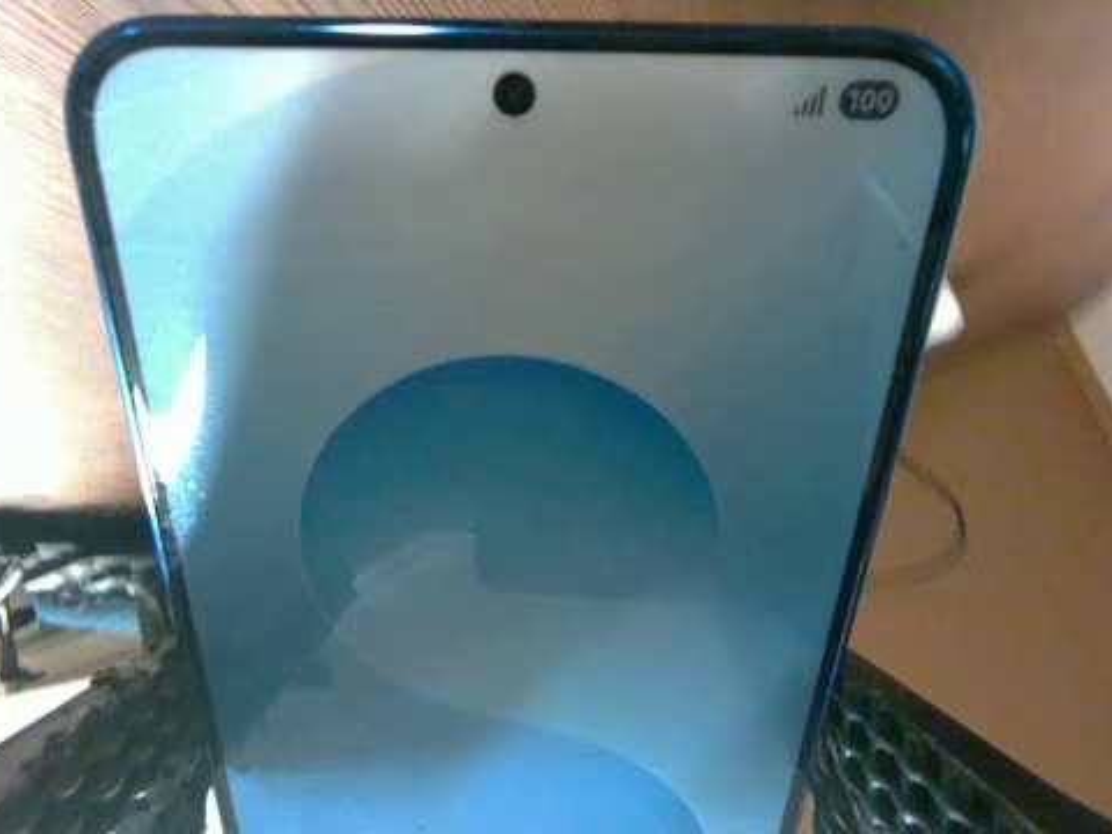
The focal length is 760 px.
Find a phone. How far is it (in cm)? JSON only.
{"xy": [520, 262], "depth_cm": 6.9}
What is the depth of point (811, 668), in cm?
8.7
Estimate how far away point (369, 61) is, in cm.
6.2
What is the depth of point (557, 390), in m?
0.074
